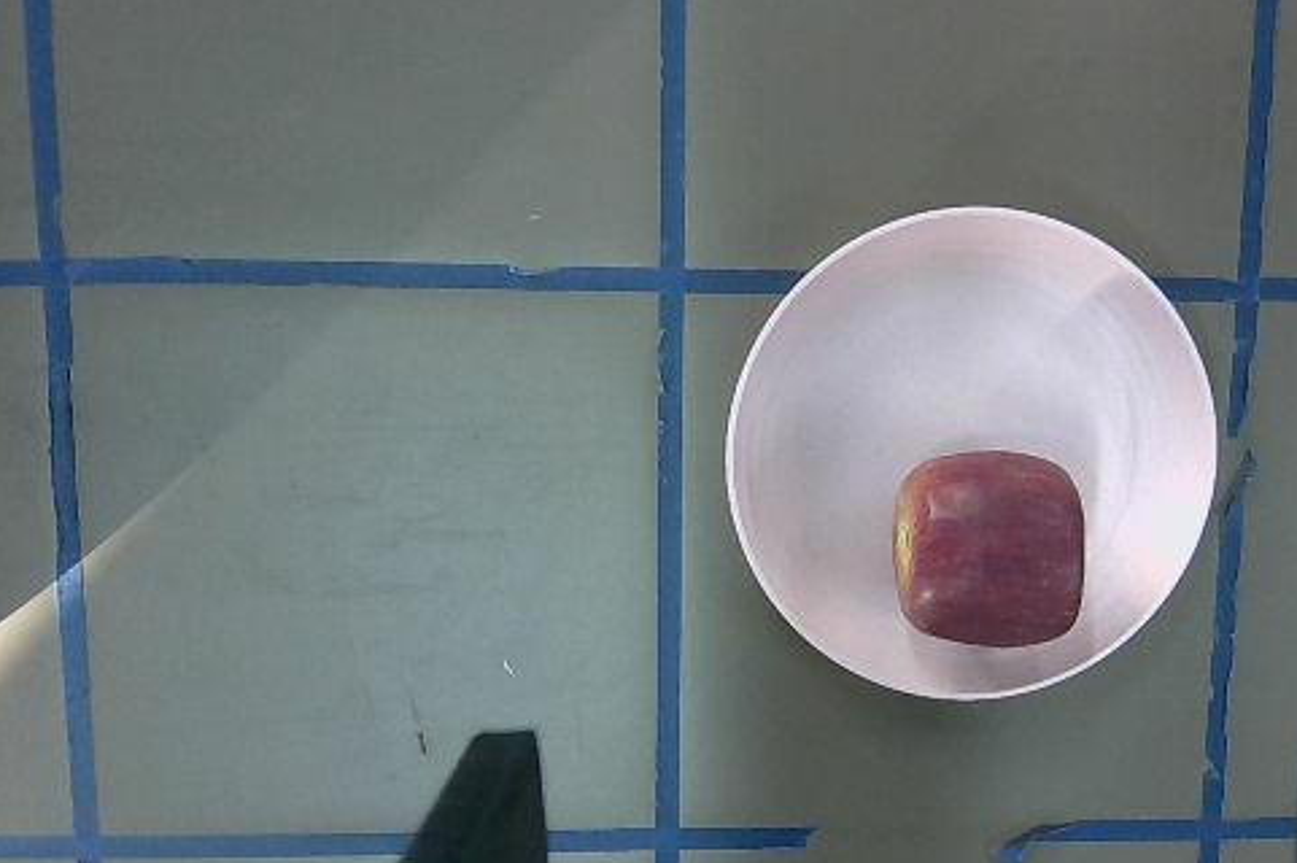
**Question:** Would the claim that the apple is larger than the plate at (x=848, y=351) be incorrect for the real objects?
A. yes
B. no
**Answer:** A.

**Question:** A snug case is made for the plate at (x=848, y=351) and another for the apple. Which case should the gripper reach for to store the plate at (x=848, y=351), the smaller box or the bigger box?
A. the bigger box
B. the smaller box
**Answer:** A.

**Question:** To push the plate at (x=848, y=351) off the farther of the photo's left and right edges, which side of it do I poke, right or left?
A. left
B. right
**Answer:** B.

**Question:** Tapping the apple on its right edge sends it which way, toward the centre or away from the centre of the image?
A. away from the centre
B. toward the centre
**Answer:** B.

